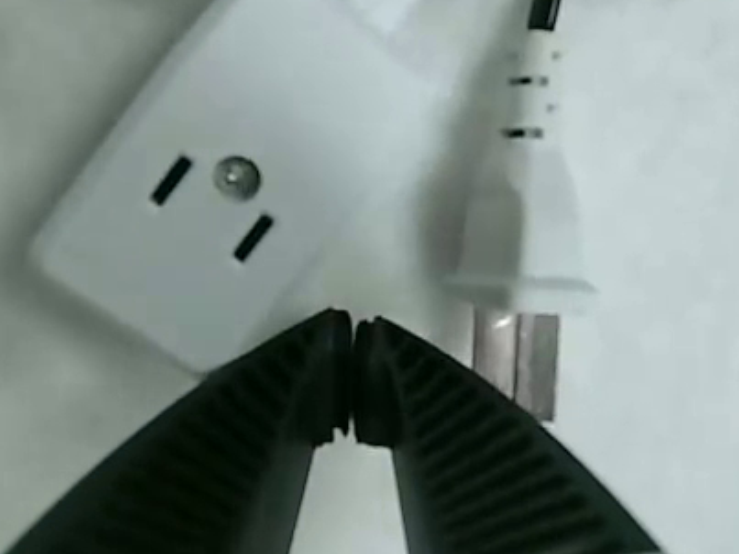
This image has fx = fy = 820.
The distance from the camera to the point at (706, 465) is 14.0 cm.
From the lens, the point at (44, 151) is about 12.0 cm away.
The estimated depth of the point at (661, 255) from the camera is 13.0 cm.
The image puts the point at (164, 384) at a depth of 13.0 cm.
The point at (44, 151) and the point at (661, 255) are 9.5 cm apart.
